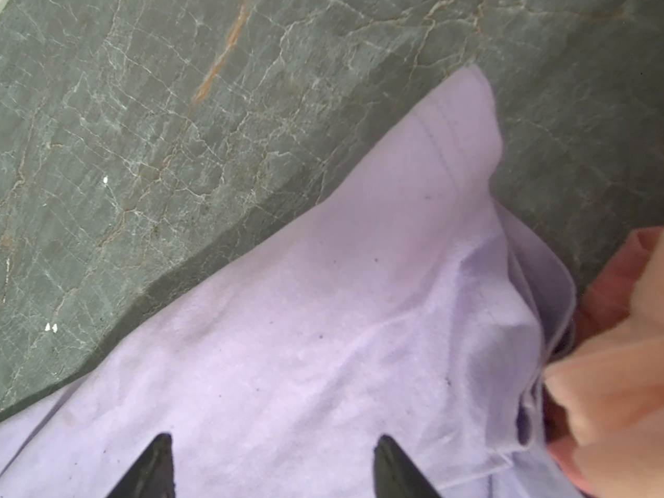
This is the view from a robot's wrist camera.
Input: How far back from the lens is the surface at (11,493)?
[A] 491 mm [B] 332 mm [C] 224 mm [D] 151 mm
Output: C
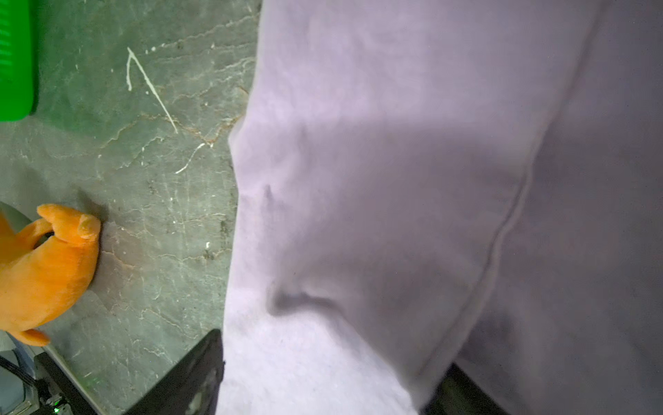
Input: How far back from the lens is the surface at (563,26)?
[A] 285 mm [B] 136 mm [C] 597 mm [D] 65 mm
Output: D
